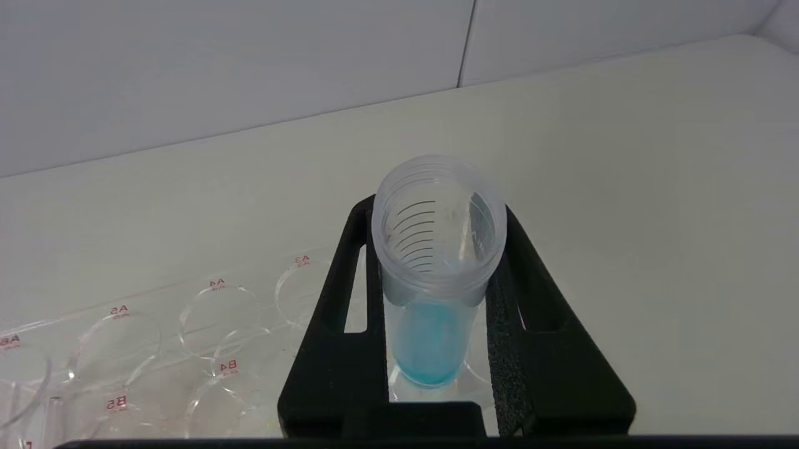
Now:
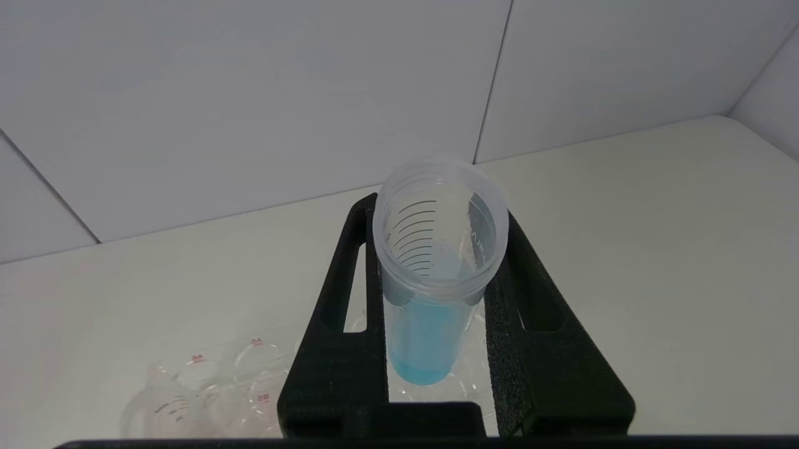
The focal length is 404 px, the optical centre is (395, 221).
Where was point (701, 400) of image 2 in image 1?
out of view
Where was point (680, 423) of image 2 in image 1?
[781, 417]
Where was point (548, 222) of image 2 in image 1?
[579, 156]
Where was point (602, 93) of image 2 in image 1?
out of view
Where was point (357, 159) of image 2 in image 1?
[330, 69]
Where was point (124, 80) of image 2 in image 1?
out of view
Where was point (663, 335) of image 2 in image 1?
[740, 297]
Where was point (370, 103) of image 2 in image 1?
out of view
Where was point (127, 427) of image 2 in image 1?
out of view
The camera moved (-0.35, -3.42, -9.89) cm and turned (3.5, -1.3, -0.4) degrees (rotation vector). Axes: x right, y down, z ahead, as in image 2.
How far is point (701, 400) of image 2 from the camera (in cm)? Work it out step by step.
Match in image 1: out of view, so can't triangulate
Depth by eye: about 31.9 cm
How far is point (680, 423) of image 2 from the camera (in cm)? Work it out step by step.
Match in image 1: (781, 417)
Lens distortion: small
With the camera's turn undone = (781, 417) rotated by (-3.5, 1.3, 0.4) degrees = (811, 456)
Shift in x = 811 - 680 = 131 px
Pixels from centre = 811 - 395 = 416 px
Depth = (focal length * move right - pixels from centre * move ahead) / shift = (404 * (-0.35) - 416 * (-9.89)) / 131 = (-141.4 - (-4114.24)) / 131 = 3972.84 / 131 = 30.3 cm
